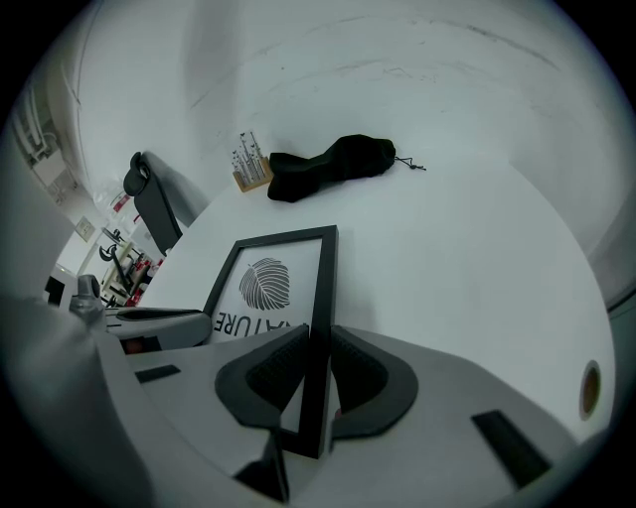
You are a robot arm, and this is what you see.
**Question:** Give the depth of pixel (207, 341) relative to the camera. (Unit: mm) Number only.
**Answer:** 129

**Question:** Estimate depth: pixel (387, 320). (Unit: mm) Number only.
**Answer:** 112

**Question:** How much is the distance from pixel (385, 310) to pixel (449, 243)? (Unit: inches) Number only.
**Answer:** 4.2

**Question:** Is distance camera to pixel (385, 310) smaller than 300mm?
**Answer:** Yes.

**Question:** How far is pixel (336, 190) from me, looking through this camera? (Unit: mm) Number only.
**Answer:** 253

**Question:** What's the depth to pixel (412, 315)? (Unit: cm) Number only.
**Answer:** 10.8

